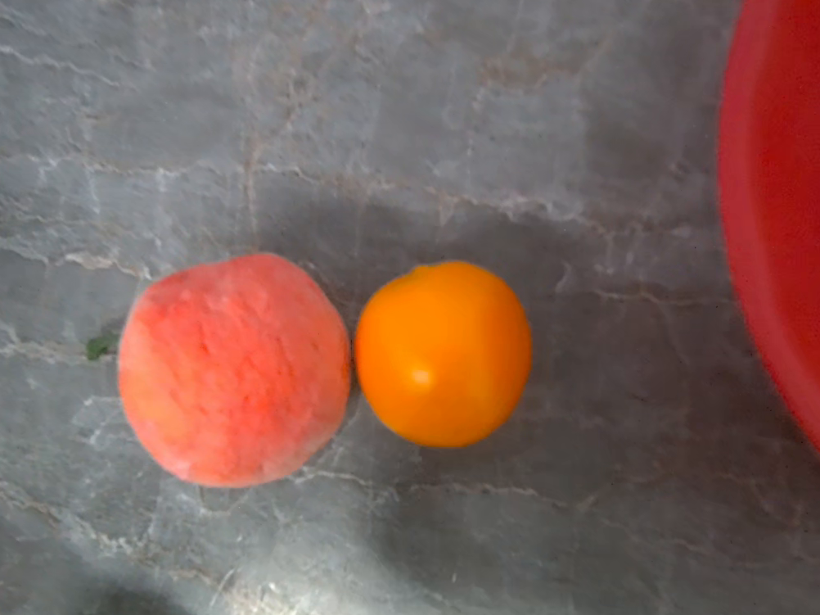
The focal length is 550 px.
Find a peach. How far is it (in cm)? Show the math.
Position in the image: (232, 337)
Endpoints: (121, 397), (348, 349)
Span in the image = √((348 - 121)² + (397 - 349)²) = 232 px
Physical span ≈ 3.9 cm
Depth = focal length · physical span / span in the image = 550 · 3.9 / 232 = 9.2 cm
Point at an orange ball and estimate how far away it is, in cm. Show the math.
Position in the image: (444, 327)
Endpoints: (356, 364), (531, 346)
Span in the image = √((531 - 356)² + (364 - 346)²) = 176 px
Physical span ≈ 3.2 cm
Depth = focal length · physical span / span in the image = 550 · 3.2 / 176 = 10.0 cm
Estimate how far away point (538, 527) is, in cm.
12.0
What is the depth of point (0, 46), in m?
0.133
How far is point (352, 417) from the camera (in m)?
0.125
